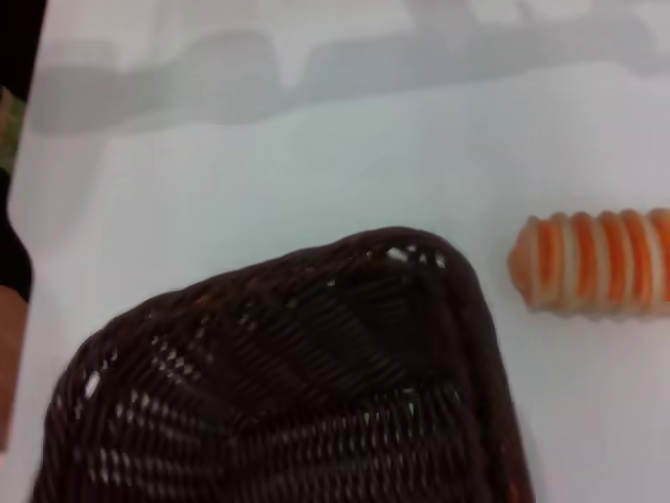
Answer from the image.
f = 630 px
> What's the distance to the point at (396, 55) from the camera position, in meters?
0.572 metres
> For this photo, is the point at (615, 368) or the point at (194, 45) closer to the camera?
the point at (615, 368)
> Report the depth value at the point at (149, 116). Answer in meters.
0.587 metres
